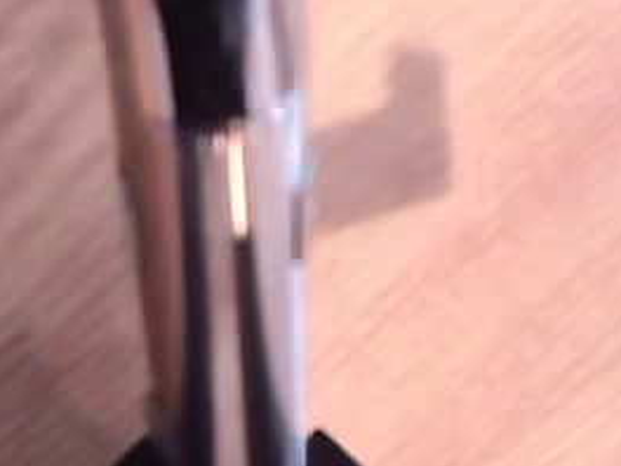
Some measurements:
Query: Estimate, in the real 3D scene, the distance from the spot at (321, 311) to the spot at (619, 187). No need to be exact.
Result: Looks like 52 mm.
Query: How far does the camera sit from the spot at (394, 227)? No need to be exact.
Result: Looks like 151 mm.
Query: Estimate the camera's range to the spot at (295, 453). No need to be exact.
Result: Around 110 mm.
Query: What's the as-the-crow-flies distance from the spot at (408, 121) to the spot at (394, 227)? No need to be exact.
Result: Estimated: 15 mm.
Query: What's the distance from my viewpoint to the spot at (323, 90)? No need to be exact.
Result: The spot at (323, 90) sits about 141 mm away.
Query: What is the depth value of the spot at (321, 311)? No need to be exact.
Result: 149 mm or so.
Query: Quick check: how far is the spot at (295, 453) from the spot at (323, 90)? No need to be exact.
Result: The distance is about 52 mm.
